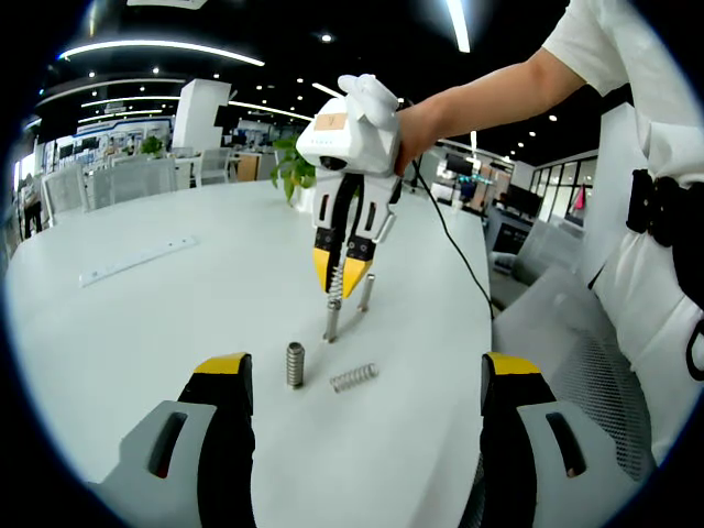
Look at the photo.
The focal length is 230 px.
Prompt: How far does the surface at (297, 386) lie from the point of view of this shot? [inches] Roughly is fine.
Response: approximately 8 in

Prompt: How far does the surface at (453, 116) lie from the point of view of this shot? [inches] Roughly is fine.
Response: approximately 8 in

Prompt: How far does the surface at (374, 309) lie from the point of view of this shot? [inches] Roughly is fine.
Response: approximately 14 in

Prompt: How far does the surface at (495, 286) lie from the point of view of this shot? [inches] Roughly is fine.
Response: approximately 51 in

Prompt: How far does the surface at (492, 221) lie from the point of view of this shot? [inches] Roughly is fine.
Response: approximately 107 in

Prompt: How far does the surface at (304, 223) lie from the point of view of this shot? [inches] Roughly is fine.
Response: approximately 25 in

